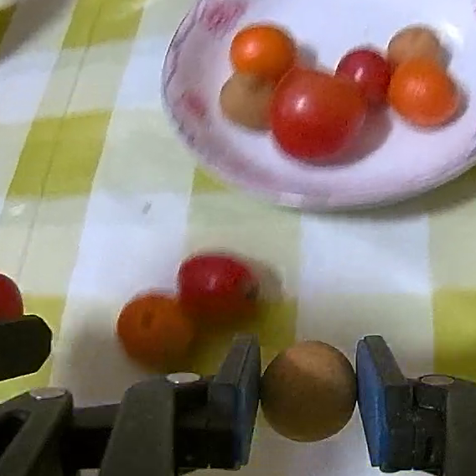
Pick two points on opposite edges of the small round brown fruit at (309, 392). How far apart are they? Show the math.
Real span ~ 2.3 cm
Edge pixels: (309, 341), (309, 442)
Span in pixels = 442 - 341 = 101 px
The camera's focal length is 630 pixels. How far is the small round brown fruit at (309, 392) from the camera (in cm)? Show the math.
Depth = focal length * real span / span in pixels = 630 * 2.3 / 101 = 14.3 cm
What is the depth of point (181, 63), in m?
0.309
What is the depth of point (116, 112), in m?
0.338
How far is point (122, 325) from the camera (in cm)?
24.7
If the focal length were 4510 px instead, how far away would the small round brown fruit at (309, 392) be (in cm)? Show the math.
Depth = focal length * real span / span in pixels = 4510 * 2.3 / 101 = 102.7 cm
